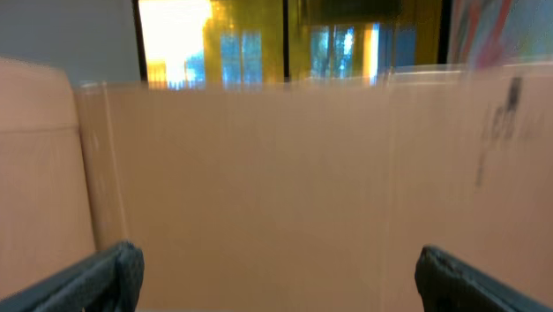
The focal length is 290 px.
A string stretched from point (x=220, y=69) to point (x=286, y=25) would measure 618 mm.
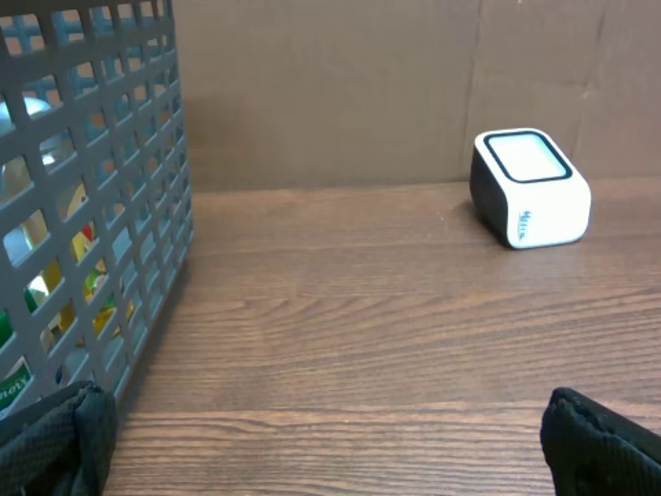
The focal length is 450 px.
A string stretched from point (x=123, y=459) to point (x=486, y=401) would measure 235 mm.
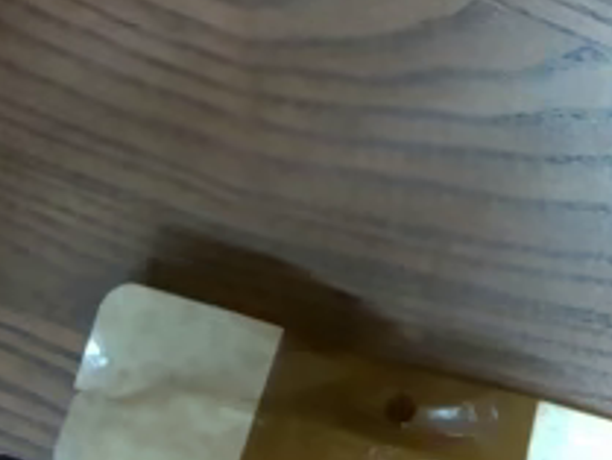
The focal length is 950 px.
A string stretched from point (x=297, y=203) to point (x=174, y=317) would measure 42 mm.
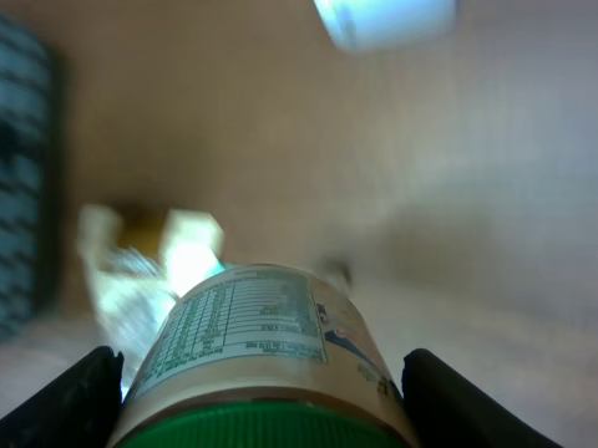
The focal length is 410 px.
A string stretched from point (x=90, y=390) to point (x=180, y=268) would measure 299 mm.
